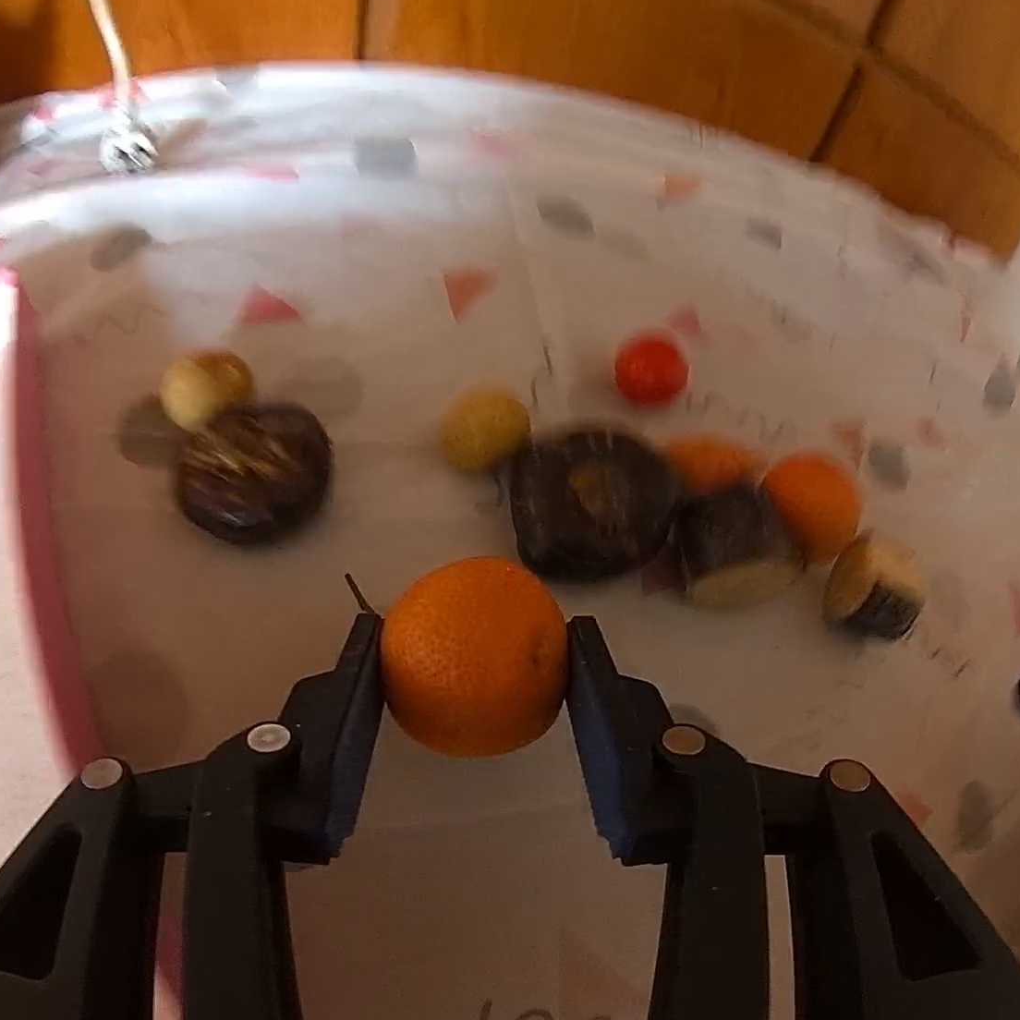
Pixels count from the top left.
1. Which side of the small pale yellow-green round fruit at pixel (485, 423) is the midpoint between the small red tomato-like fruit at pixel (649, 360) and the small pale yellow-green round fruit at pixel (485, 423), left or right?
right
2. Does moving the small pale yellow-green round fruit at pixel (485, 423) a short way to the right in the image take it farther from the small red tomato-like fruit at pixel (649, 360)?
no
